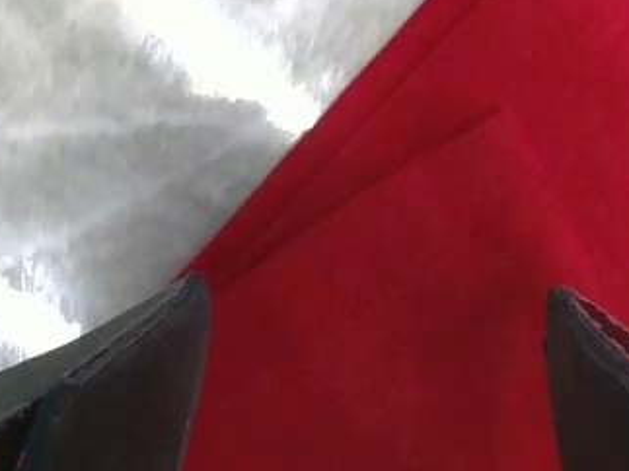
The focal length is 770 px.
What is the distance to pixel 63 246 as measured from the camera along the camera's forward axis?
176 millimetres

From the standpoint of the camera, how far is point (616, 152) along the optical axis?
0.19m

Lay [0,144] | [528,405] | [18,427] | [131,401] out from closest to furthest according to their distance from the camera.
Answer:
1. [18,427]
2. [131,401]
3. [0,144]
4. [528,405]

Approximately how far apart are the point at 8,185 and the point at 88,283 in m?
0.03

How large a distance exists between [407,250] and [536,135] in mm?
43

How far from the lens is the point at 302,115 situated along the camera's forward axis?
180 mm

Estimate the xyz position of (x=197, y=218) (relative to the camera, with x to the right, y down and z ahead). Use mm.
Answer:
(-26, -4, 179)

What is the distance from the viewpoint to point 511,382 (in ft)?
0.63

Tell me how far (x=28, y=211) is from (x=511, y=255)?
0.370 feet

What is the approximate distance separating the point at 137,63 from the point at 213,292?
0.178ft

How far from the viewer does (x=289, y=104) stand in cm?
17.9

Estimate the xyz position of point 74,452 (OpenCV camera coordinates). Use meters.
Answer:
(-0.029, 0.026, 0.096)

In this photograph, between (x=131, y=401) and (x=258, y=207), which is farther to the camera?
(x=258, y=207)

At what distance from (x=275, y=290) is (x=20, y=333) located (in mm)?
57

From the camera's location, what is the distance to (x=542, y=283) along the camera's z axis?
0.19 metres

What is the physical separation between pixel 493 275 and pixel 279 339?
0.06 metres

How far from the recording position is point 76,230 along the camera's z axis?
0.578 ft

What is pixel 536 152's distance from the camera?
0.608ft

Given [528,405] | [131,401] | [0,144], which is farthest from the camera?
[528,405]

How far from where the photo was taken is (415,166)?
18.1cm

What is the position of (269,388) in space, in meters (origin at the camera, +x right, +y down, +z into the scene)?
(-0.010, 0.036, 0.183)

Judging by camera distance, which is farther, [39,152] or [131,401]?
[39,152]

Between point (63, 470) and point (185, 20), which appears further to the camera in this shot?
point (185, 20)
